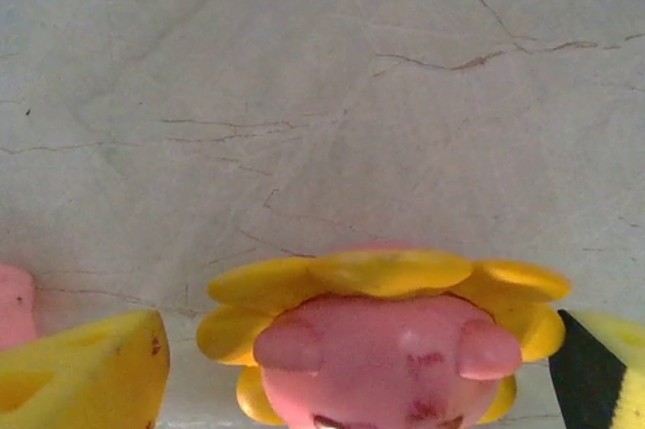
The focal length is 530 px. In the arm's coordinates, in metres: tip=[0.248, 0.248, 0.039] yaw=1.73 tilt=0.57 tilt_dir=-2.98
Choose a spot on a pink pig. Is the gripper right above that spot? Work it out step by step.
Pink pig: pixel (368, 373)
Where the gripper would land: (360, 338)
Error right in the picture ≈ 0.001 m
Error up in the picture ≈ 0.001 m
Picture right, in the arm's axes = (cos(yaw), sin(yaw)) = (cos(1.73), sin(1.73)) = (-0.159, 0.987)
Picture up, in the arm's axes = (-sin(yaw), cos(yaw)) = (-0.987, -0.159)
Move = error right × picture right + error up × picture up = 0.001 × (-0.159, 0.987) + 0.001 × (-0.987, -0.159) = (-0.001, 0.001) m
New position = tip + move = (0.248, 0.248) + (-0.001, 0.001) = (0.247, 0.249) m
Length of the move = √((-0.001)² + 0.001²) = 0.001 m
Lined up (within 0.02 m)? 0.001 < 0.02, so yes
